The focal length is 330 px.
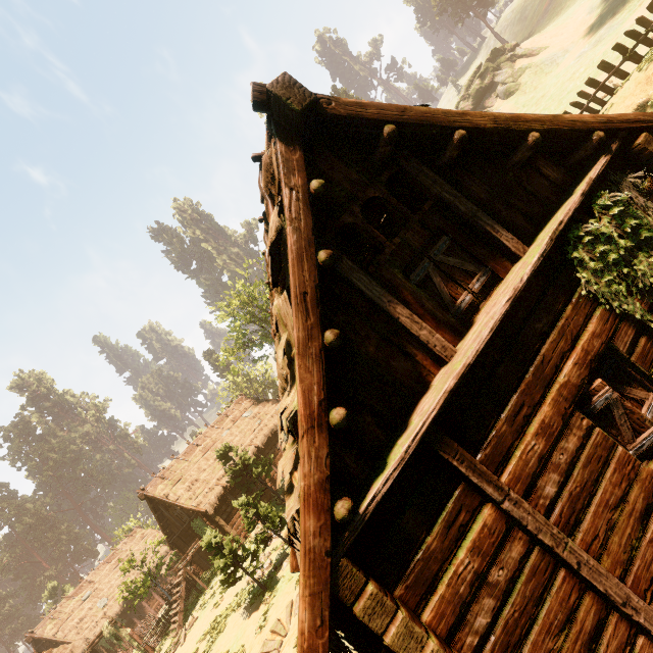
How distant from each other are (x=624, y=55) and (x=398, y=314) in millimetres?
18033

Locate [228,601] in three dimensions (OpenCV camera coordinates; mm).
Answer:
(-5230, 14607, 17344)

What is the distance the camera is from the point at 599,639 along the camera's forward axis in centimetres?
359

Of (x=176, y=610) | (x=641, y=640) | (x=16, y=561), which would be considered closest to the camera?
(x=641, y=640)

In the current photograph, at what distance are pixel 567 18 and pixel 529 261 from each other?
2257 inches

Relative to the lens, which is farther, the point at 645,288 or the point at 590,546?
the point at 645,288

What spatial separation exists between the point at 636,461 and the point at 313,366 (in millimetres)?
4299

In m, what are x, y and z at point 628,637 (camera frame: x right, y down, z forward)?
(3.36, 3.46, 3.64)

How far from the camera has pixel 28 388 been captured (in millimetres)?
77750

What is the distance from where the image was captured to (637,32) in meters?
12.7

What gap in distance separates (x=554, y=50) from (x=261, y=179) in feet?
166

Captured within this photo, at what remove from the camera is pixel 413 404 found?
427 cm

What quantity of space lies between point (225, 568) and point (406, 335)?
14.6 meters

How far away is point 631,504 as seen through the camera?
4.01 m

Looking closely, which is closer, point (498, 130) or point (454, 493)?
point (454, 493)

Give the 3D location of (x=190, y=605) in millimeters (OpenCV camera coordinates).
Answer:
(-8598, 17615, 20609)

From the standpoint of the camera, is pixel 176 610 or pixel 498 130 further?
pixel 176 610

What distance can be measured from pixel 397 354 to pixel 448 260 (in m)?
1.69

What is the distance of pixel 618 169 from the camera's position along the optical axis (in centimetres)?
532

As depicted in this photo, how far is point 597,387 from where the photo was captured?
4.28m

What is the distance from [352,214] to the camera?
4.76 meters

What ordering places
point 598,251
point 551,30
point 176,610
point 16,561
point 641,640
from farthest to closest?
point 16,561 > point 551,30 > point 176,610 > point 598,251 > point 641,640

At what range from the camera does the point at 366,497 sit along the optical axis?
3.52 meters
